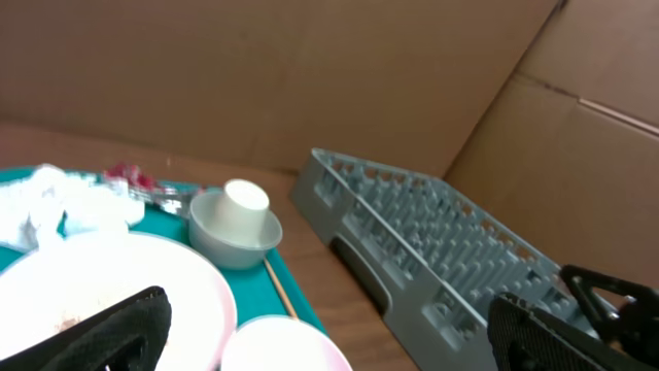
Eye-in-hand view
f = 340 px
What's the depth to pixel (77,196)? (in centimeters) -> 35.7
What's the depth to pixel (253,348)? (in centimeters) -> 29.4
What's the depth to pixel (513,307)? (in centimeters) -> 8.4
